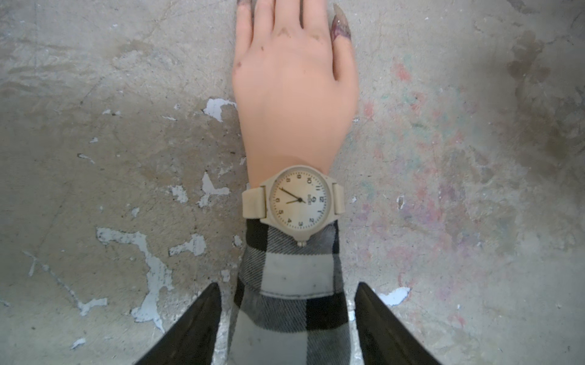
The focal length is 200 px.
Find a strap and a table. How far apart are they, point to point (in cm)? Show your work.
Strap: at (253, 201), depth: about 10.3 cm
Table: at (94, 158), depth: about 13.8 cm
Offset in the image plane: about 11.6 cm
Depth offset = 13.8 - 10.3 = 3.5 cm
Straight-line distance = sqrt(offset in the image plane^2 + depth offset^2) = sqrt(11.6^2 + 3.5^2) = 12.1 cm
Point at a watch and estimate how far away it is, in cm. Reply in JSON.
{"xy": [299, 200], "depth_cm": 9.9}
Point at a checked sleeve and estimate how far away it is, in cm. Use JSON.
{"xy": [284, 334], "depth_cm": 9.0}
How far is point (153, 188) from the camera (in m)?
0.140
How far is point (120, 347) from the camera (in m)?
0.126
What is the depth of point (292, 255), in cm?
9.7
